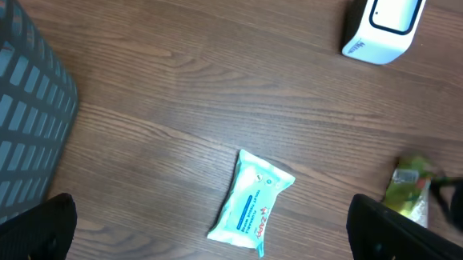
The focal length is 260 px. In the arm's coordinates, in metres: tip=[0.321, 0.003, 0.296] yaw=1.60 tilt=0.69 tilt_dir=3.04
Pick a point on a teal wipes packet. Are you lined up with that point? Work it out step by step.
Teal wipes packet: at (260, 180)
Going straight down, the gripper lands at: (183, 185)
Offset right in the image: about 0.109 m
Offset up in the image: about 0.008 m
Image right, in the arm's axes = (cos(yaw), sin(yaw)) = (cos(1.60), sin(1.60)) = (-0.029, 1.000)
Image up, in the arm's axes = (-sin(yaw), cos(yaw)) = (-1.000, -0.029)
Move = offset right * image right + offset up * image up = 0.109 * (-0.029, 1.000) + 0.008 * (-1.000, -0.029) = (-0.011, 0.109) m
Target = tip + move = (0.321, 0.003) + (-0.011, 0.109) = (0.310, 0.112) m
Distance to move = sqrt((-0.011)^2 + 0.109^2) = 0.110 m
Lined up (within 0.02 m)? 0.110 >= 0.02, so no
